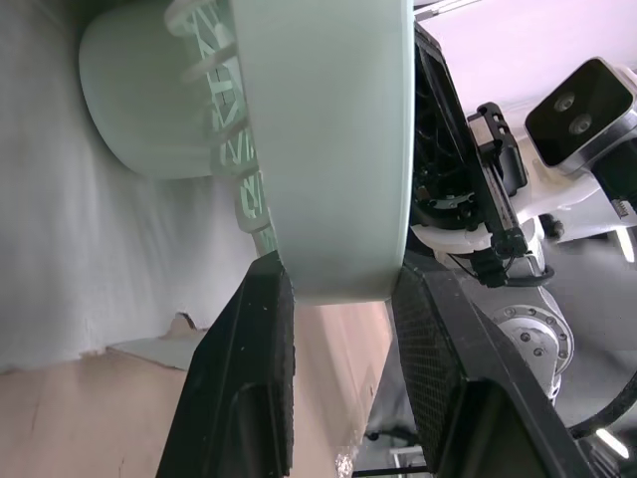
Prompt: What distance is the spot at (x=358, y=424) from the camera at?
Response: about 332 millimetres

Prompt: Is the spot at (x=575, y=81) out past 400 millimetres from the camera? True or false?
Response: false

Prompt: is the spot at (x=89, y=459) behind the spot at (x=195, y=270) depth-wise
True or false?
Response: false

